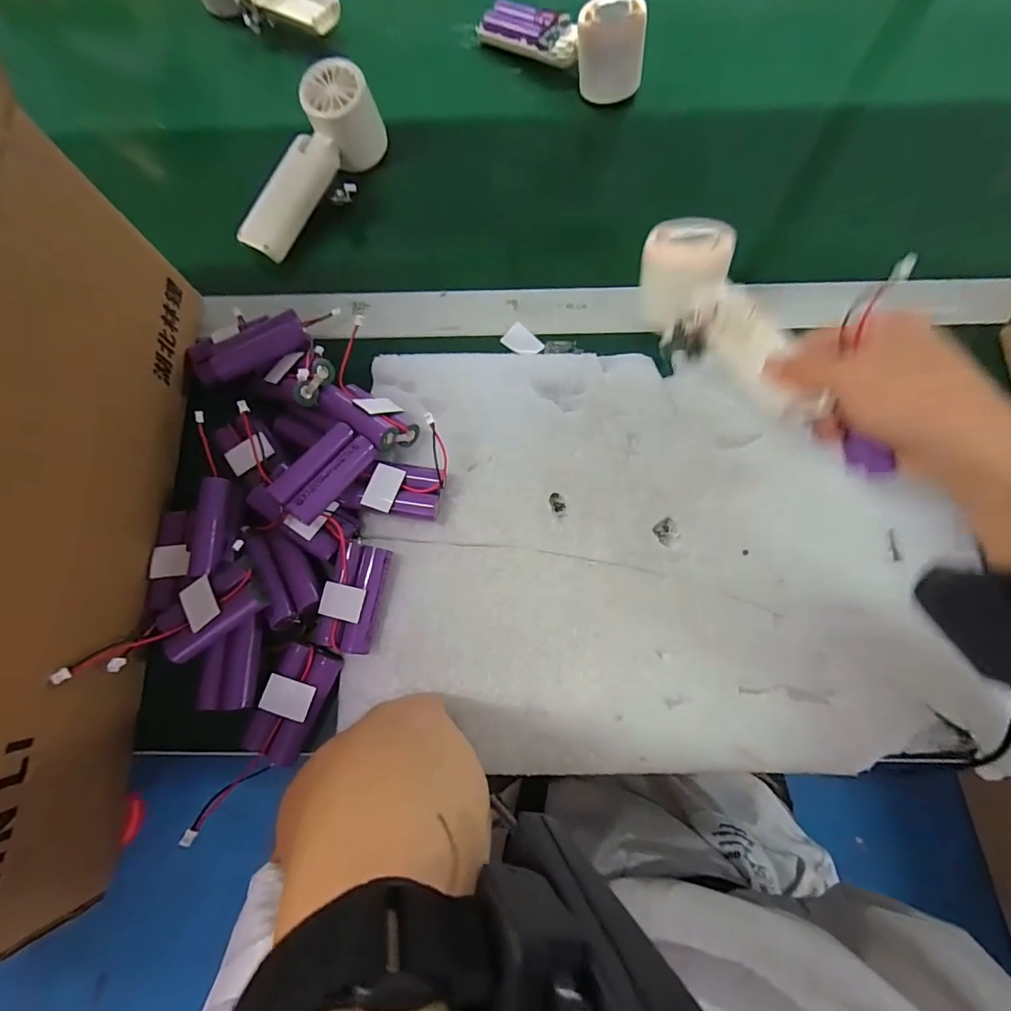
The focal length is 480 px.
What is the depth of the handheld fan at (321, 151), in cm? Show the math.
Edge pixels: (358, 67), (276, 263)
Actual span ≈ 17.5 cm
Apparent span = √((358 - 276)² + (263 - 67)²) = 212 px
Depth = focal length · actual span / apparent span = 480 · 17.5 / 212 = 39.6 cm
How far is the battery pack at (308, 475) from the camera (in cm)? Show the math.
Edge pixels: (266, 521), (367, 439)
Actual span ≈ 8.3 cm
Apparent span = √((367 - 266)² + (521 - 439)²) = 130 px
Depth = focal length · actual span / apparent span = 480 · 8.3 / 130 = 30.6 cm
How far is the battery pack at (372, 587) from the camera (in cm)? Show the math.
Edge pixels: (365, 545), (338, 654)
Actual span ≈ 7.2 cm
Apparent span = √((365 - 338)² + (654 - 545)²) = 112 px
Depth = focal length · actual span / apparent span = 480 · 7.2 / 112 = 30.9 cm
